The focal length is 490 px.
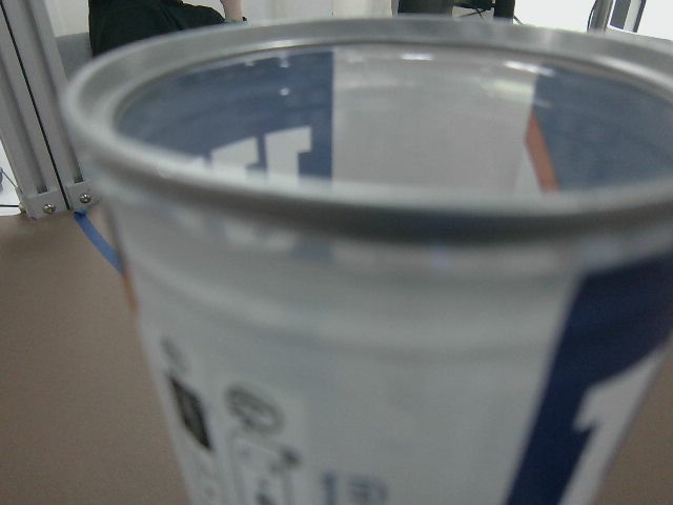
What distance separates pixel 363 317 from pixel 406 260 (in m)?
0.012

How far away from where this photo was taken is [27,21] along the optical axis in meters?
0.388

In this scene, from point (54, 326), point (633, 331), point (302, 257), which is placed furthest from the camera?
point (54, 326)

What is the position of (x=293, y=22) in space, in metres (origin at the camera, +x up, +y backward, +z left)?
(0.073, -0.154, 0.013)

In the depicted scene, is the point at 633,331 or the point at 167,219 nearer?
the point at 167,219

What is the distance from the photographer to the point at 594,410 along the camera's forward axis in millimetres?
132

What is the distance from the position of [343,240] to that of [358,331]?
1.6cm

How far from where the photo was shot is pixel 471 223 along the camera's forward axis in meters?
0.082

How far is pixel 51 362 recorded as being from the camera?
0.309 m

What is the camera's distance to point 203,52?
0.477 ft

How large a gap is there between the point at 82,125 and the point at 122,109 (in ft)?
0.048

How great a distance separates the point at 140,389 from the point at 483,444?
0.790ft

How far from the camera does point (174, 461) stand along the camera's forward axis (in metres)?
0.251

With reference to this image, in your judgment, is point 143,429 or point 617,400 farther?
point 143,429

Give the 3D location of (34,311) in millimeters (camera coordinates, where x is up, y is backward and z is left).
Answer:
(-41, -350, 217)

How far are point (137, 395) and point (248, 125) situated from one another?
203 millimetres

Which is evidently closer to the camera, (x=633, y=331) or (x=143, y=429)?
(x=633, y=331)

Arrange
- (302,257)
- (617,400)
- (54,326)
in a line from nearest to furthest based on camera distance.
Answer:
(302,257) → (617,400) → (54,326)

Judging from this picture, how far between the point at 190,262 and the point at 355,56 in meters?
0.100

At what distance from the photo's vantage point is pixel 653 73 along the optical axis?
0.140 metres

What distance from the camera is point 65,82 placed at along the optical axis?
425mm

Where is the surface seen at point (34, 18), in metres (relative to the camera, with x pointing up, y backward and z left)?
(0.190, -0.390, 0.244)

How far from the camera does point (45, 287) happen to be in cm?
37.3
